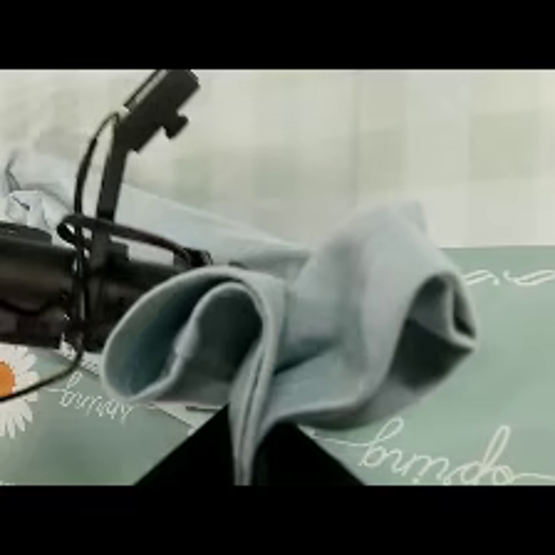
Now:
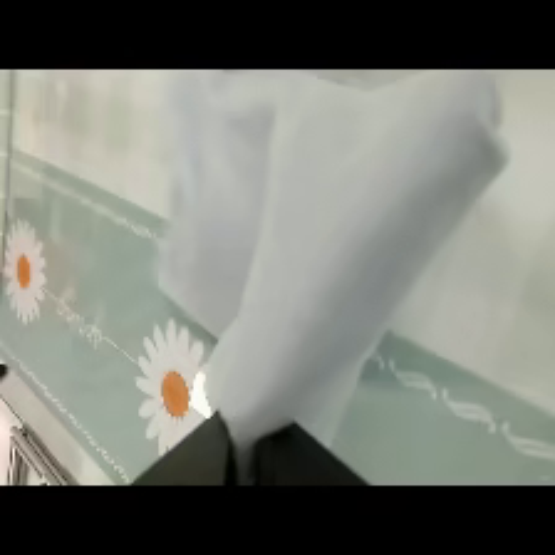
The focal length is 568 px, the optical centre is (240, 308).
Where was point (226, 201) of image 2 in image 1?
[21, 210]
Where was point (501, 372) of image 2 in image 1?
[185, 235]
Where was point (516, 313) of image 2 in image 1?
[181, 198]
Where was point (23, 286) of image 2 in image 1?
out of view
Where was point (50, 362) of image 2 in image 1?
out of view
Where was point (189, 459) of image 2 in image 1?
on the gripper
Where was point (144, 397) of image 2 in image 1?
out of view
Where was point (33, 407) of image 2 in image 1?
out of view
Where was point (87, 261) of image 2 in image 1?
out of view
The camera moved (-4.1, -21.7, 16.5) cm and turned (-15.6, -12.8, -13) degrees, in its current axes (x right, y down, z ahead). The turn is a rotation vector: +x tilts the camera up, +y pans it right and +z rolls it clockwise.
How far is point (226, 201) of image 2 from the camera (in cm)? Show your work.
Same point in image 1: (21, 210)
Lens distortion: small
Without the rotation = (21, 210) rotated by (15.6, 12.8, 13) degrees = (189, 14)
Disparity in y = 14 - 201 = -187 px
Pixels from centre = 14 - 308 = -294 px
Depth = (focal length * move down - pixels from centre * move ahead) / disparity = (568 * (-21.7) - (-294) * 16.5) / (-187) = (-12325.6 - (-4851)) / (-187) = -7474.6 / (-187) = 40.0 cm
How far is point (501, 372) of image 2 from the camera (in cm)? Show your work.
Same point in image 1: (185, 235)
Lens distortion: small
Without the rotation = (185, 235) rotated by (15.6, 12.8, 13) degrees = (351, 71)
Disparity in y = 71 - 372 = -301 px
Pixels from centre = 71 - 308 = -237 px
Depth = (focal length * move down - pixels from centre * move ahead) / disparity = (568 * (-21.7) - (-237) * 16.5) / (-301) = (-12325.6 - (-3910.5)) / (-301) = -8415.1 / (-301) = 28.0 cm
